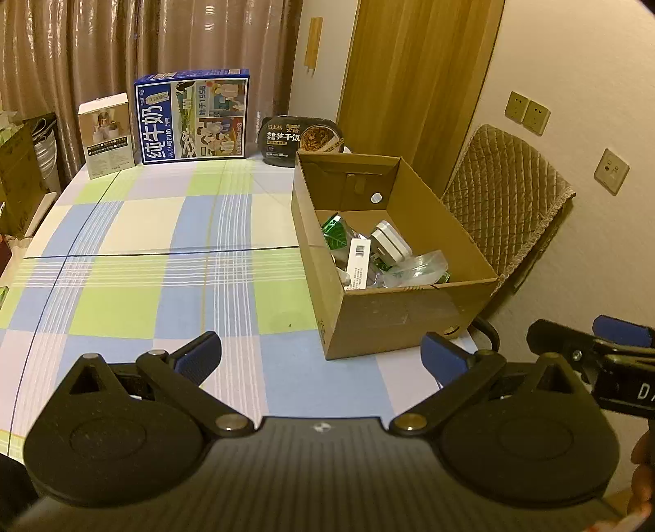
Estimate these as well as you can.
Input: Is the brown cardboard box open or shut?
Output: The brown cardboard box is open at the top.
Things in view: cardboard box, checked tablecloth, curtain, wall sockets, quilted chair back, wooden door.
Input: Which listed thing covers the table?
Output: Tablecloth
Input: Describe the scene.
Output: A table with a checked cloth holds a brown cardboard box with assorted packaged items inside. Behind it are a blue and white carton, a smaller white and brown box and a dark oval package. A shiny curtain, a wooden door and a quilted chair back are in the background, with black gripper parts in front.
Input: what is distance of the open cardboard box at (409, 315) to the camera
(Unit: inches) Leave out the unit.
Output: 13.2
Input: How far back from the lens is the white barcoded pack at (359, 264)? (Unit: inches) Leave out the unit.
Output: 15.1
